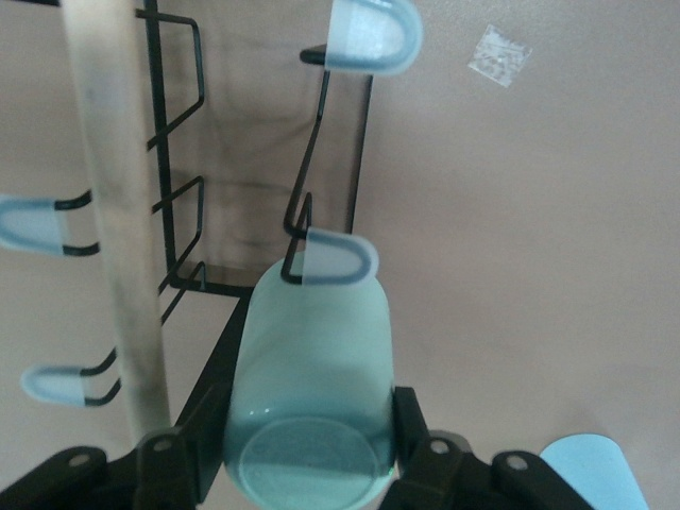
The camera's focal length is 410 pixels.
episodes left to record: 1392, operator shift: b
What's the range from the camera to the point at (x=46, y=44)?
24.8 cm

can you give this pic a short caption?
pale green cup by a wire rack

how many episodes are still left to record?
1392 episodes

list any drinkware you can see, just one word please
cup

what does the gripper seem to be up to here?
it seems to be putting a cup on a black wire rack or taking it off.

